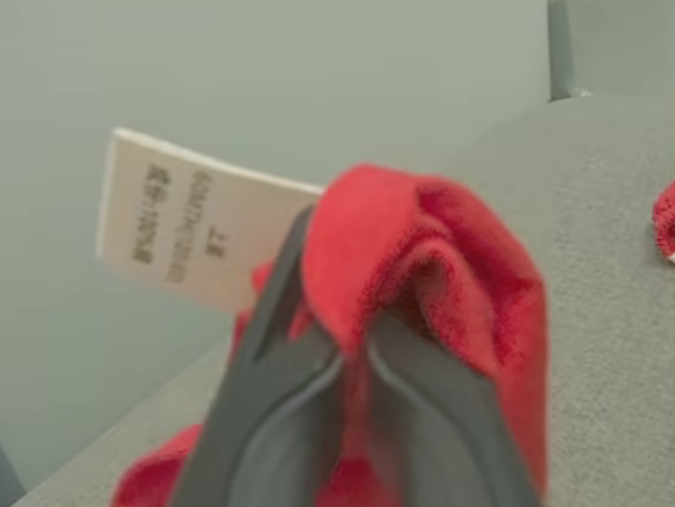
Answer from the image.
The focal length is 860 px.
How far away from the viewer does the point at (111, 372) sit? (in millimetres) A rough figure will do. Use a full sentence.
Seen from the camera, the point at (111, 372) lies at a depth of 738mm.
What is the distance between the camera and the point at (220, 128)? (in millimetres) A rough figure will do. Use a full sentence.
The point at (220, 128) has a depth from the camera of 763mm.
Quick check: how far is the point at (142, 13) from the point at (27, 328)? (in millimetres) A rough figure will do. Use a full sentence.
The estimated distance from the point at (27, 328) to the point at (142, 13) is 263mm.
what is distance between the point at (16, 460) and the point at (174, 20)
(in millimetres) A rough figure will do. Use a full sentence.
Measured in 3D, the distance from the point at (16, 460) to the point at (174, 20) is 376mm.
